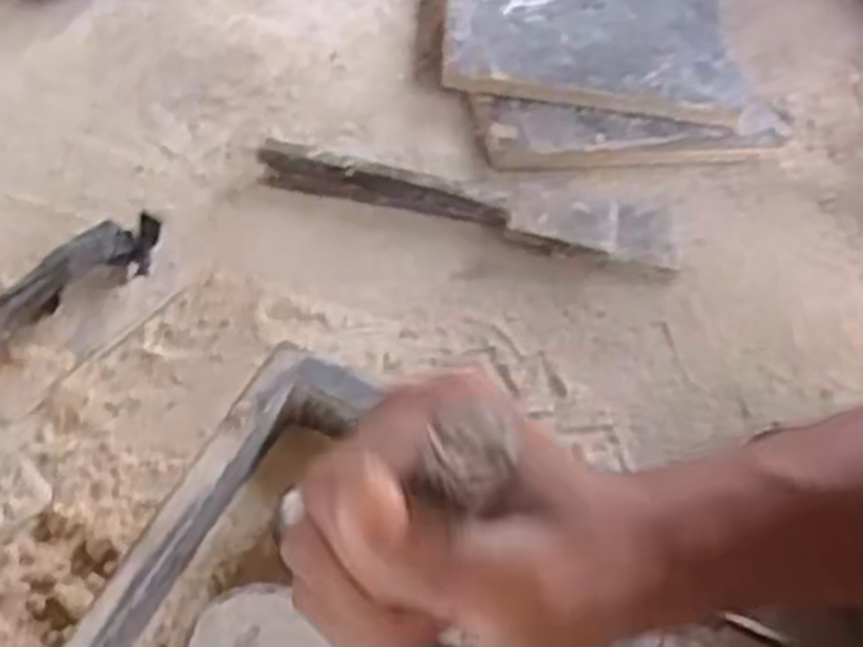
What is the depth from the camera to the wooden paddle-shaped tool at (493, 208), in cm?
82.0
